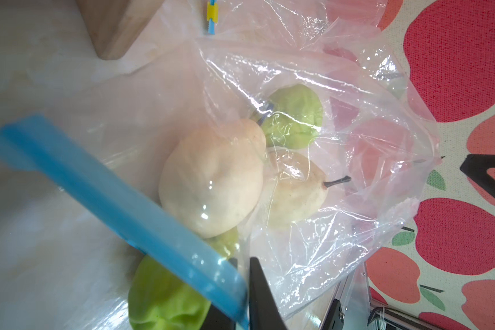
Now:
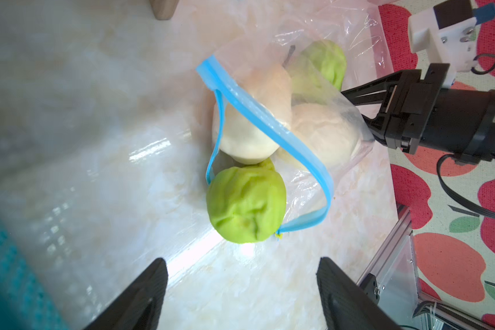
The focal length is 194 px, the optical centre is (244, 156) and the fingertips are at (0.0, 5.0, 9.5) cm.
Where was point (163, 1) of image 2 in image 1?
[114, 36]
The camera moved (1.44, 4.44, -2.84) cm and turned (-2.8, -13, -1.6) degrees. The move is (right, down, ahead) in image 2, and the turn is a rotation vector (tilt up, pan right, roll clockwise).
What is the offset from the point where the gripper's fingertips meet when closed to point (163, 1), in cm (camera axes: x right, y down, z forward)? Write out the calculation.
Match in image 1: (114, 36)
Lens distortion: small, but non-square pixels can throw off triangulation
Estimated depth ≈ 15.0 cm
Right of the camera ≈ -6.3 cm
Down from the camera ≈ -11.3 cm
From the fingertips = (right, down, depth) - fingertips = (-6.3, -11.3, 15.0) - (0.0, 5.0, 9.5) = (-6.3, -16.3, 5.5) cm
If I closed now, would that point be between the fingertips? no
